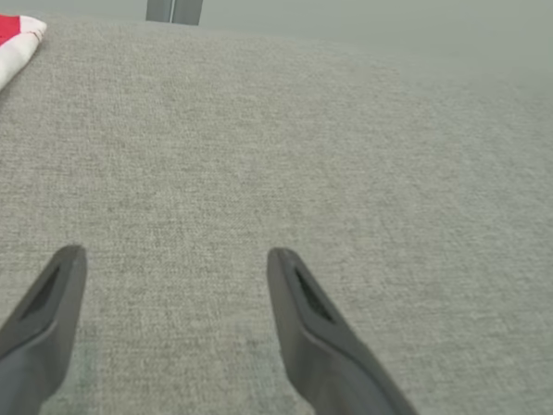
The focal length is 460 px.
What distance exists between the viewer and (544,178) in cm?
24.7

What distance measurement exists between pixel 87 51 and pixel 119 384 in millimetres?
187

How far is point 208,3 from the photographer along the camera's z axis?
60.6 cm

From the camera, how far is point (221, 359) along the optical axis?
118mm

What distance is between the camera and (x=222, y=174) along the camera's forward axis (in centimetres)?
17.6

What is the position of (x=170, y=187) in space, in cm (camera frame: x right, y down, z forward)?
(-3.8, -0.7, 16.1)

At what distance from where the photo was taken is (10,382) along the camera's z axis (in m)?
0.062

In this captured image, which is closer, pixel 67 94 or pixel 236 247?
pixel 236 247

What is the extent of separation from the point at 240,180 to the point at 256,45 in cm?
15.2

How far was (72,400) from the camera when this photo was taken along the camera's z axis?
0.317 ft

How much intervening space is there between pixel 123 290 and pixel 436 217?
127 millimetres

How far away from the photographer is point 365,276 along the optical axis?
0.158m

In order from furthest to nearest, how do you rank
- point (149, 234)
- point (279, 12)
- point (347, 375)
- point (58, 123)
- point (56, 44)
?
1. point (279, 12)
2. point (56, 44)
3. point (58, 123)
4. point (149, 234)
5. point (347, 375)

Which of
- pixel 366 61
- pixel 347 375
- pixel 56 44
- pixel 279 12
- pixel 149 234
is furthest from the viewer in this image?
pixel 279 12

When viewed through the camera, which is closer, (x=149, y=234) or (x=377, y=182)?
(x=149, y=234)

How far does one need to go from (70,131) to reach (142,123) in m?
0.030

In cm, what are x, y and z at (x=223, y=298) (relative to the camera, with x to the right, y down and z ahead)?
(-1.5, 2.7, 13.2)

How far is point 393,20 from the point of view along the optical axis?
70.9 centimetres

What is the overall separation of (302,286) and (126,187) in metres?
0.086

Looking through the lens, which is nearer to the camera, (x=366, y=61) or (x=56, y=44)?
(x=56, y=44)

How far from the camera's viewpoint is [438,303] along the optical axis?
0.159 meters

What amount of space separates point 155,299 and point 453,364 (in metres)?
0.088

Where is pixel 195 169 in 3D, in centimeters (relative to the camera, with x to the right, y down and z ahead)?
(-3.1, -1.5, 17.4)
